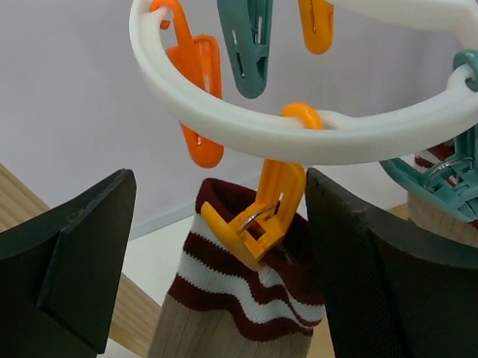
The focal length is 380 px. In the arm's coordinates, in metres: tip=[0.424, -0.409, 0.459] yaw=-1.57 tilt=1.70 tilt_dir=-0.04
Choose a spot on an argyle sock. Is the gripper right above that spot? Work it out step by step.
Argyle sock: pixel (226, 310)
Where the gripper would land: (215, 178)
Error right in the image ≈ -0.011 m (measured in the arm's xy plane; from this camera angle, the point appears right of the landing spot)
Error up in the image ≈ -0.029 m
Image right, in the arm's axes = (cos(yaw), sin(yaw)) = (cos(-1.57), sin(-1.57)) = (0.001, -1.000)
Image up, in the arm's axes = (-sin(yaw), cos(yaw)) = (1.000, 0.001)
Move = error right × image right + error up × image up = -0.011 × (0.001, -1.000) + (-0.029) × (1.000, 0.001) = (-0.029, 0.011) m
Target = tip + move = (0.424, -0.409) + (-0.029, 0.011) = (0.395, -0.398) m
Distance to move = √((-0.029)² + 0.011²) = 0.031 m
Lined up (within 0.02 m)? 0.031 ≥ 0.02, so no
